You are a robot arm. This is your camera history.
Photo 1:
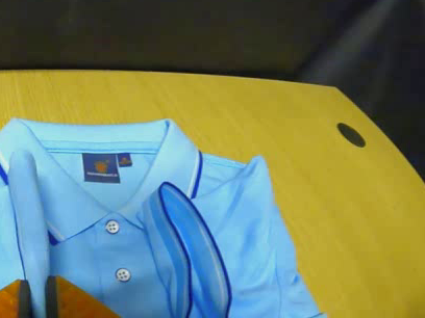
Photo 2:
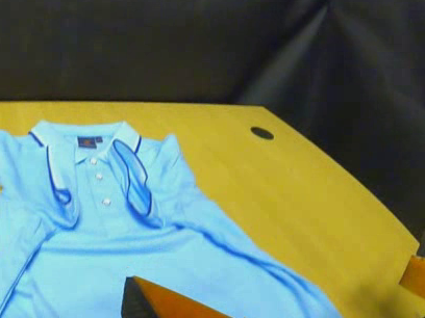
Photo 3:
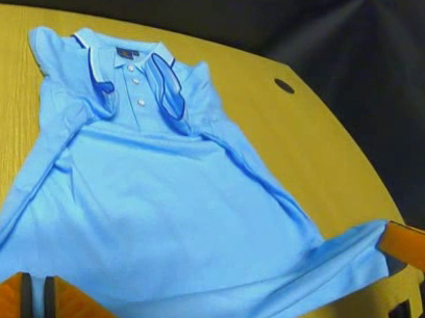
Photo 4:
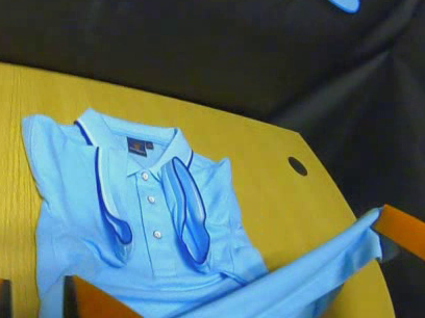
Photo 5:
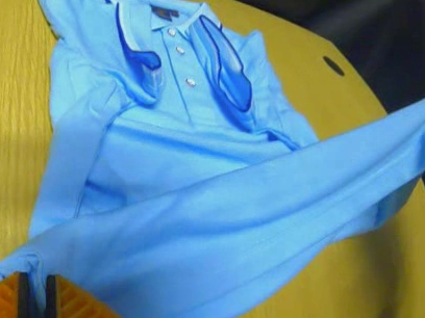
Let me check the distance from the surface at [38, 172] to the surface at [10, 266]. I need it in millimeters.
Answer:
66
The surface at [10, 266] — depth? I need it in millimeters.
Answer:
125
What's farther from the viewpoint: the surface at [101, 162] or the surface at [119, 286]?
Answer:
surface at [101, 162]
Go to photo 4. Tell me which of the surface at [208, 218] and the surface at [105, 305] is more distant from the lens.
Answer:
surface at [208, 218]
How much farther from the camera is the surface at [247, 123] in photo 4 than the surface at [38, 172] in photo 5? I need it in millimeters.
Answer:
494
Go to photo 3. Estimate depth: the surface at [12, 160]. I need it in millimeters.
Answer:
243
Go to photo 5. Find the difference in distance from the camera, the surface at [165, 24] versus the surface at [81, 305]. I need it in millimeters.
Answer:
220
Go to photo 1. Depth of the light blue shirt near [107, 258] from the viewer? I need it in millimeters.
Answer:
175
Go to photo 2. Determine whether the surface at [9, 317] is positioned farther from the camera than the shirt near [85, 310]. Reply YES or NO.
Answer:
NO
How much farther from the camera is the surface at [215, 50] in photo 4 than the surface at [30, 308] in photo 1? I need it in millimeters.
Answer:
410
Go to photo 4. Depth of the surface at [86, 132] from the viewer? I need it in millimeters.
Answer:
354
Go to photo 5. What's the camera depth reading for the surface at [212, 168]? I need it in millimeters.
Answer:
239
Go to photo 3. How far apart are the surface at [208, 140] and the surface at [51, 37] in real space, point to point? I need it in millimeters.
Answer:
260
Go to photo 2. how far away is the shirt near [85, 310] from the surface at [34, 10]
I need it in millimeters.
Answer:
473
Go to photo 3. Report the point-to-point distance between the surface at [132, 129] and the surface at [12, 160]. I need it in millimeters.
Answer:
134
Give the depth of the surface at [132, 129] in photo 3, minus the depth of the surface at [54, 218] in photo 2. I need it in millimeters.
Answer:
56
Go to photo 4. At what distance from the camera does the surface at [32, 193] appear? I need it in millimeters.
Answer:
265
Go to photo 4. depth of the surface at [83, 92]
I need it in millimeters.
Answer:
429
